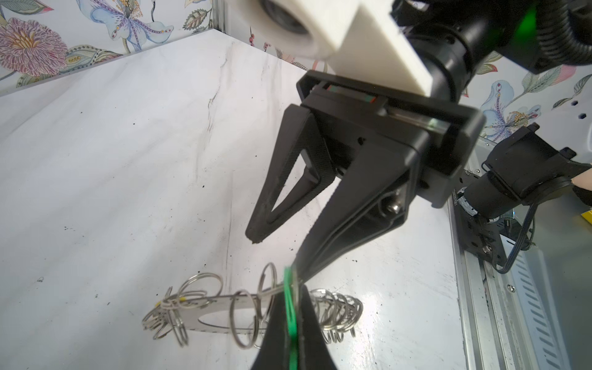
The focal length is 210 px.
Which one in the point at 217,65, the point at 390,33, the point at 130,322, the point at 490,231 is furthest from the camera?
the point at 217,65

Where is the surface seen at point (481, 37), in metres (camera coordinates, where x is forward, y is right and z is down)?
(0.126, 0.115, -0.081)

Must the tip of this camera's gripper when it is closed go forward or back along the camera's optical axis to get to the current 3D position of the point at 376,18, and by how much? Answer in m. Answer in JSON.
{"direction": "back", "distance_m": 0.024}

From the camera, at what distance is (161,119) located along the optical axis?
0.354m

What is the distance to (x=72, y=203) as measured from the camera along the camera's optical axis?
0.241m

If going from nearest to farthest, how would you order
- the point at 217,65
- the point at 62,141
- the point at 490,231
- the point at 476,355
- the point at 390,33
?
the point at 390,33, the point at 476,355, the point at 62,141, the point at 490,231, the point at 217,65

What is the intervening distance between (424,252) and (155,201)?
379 millimetres

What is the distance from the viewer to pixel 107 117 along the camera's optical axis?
0.330m

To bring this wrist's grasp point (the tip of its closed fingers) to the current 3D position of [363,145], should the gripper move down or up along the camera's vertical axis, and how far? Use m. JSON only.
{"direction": "up", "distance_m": 0.065}

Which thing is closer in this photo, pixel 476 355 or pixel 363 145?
pixel 363 145

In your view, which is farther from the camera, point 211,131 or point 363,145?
point 211,131

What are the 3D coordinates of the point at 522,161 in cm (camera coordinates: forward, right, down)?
(28.9, 32.0, -2.4)

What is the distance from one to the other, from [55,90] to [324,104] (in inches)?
18.70

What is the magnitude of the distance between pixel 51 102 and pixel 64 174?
153mm

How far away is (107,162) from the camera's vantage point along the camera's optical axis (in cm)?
28.3

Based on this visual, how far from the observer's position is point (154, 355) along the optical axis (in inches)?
7.10

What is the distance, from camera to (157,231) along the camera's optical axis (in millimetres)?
243

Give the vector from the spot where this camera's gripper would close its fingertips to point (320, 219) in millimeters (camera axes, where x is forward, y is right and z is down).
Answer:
(6, 14, -33)

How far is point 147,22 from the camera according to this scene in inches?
19.31

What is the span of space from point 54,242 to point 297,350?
28.8 cm

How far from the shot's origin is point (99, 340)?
0.586 ft

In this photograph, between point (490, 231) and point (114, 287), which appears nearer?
point (114, 287)

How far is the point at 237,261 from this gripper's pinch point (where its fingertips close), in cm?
16.6

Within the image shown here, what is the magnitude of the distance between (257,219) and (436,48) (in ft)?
0.448

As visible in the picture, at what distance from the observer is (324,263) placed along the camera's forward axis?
114mm

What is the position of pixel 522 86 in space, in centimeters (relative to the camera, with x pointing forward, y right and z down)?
(49.4, 54.8, -20.7)

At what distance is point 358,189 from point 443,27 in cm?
11.2
